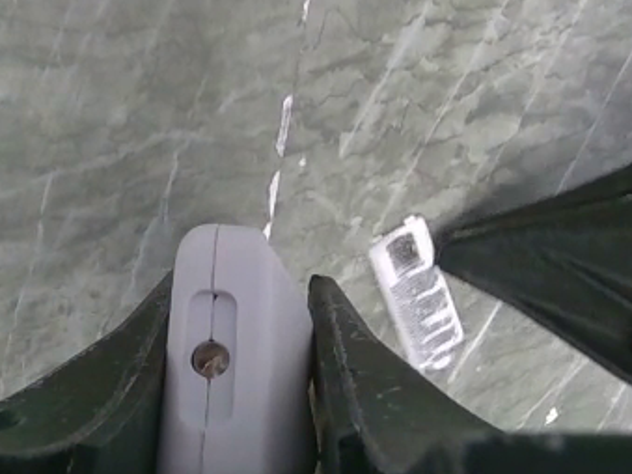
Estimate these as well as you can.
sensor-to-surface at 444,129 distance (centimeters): 25
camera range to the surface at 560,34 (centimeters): 26
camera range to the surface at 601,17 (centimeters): 27
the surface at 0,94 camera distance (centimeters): 17
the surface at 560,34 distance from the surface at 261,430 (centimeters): 21
